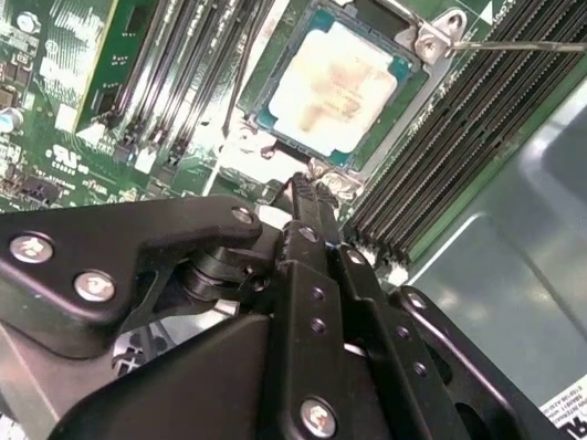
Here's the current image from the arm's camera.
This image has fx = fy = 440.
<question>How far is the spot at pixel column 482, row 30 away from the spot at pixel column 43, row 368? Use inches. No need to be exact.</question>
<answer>7</answer>
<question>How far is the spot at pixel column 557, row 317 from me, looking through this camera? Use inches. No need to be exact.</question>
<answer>6</answer>
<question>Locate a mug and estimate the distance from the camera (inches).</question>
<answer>Not in frame.</answer>
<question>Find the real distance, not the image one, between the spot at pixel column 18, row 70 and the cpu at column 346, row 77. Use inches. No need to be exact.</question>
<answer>5</answer>
